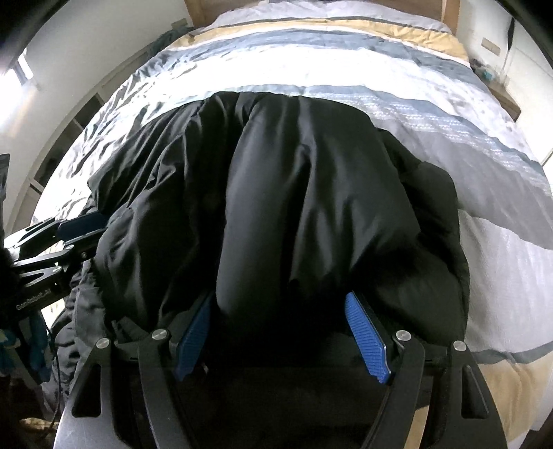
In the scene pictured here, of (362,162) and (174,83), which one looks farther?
(174,83)

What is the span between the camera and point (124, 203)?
15.7 centimetres

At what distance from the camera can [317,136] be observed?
123 mm

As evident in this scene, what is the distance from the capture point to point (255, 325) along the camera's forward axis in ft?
0.329

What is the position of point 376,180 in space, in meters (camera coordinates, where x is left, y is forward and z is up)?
(-0.054, 0.111, 0.032)

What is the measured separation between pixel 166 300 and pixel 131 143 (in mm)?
192

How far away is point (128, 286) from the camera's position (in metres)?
0.099

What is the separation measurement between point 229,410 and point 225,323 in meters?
0.073

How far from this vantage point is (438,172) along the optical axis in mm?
150

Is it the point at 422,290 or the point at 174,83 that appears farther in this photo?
the point at 174,83

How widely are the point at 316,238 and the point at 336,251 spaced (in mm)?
12

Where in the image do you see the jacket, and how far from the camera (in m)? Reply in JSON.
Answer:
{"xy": [294, 190], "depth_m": 0.110}

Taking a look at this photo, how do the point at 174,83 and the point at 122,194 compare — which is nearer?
the point at 122,194

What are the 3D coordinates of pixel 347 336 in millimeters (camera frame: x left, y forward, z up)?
(-39, 113, -61)

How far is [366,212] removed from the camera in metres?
0.103

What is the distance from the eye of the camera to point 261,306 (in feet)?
0.323

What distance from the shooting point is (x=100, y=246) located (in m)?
0.103

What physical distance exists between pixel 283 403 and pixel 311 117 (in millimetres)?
193
